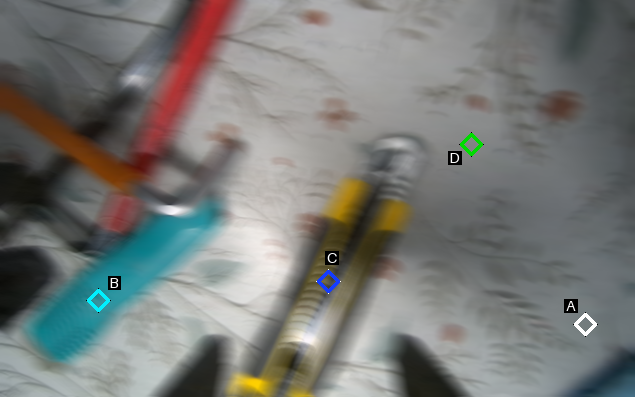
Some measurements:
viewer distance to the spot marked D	0.112 metres
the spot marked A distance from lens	0.118 metres
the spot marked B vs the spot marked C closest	The spot marked C
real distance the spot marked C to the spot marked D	0.082 metres
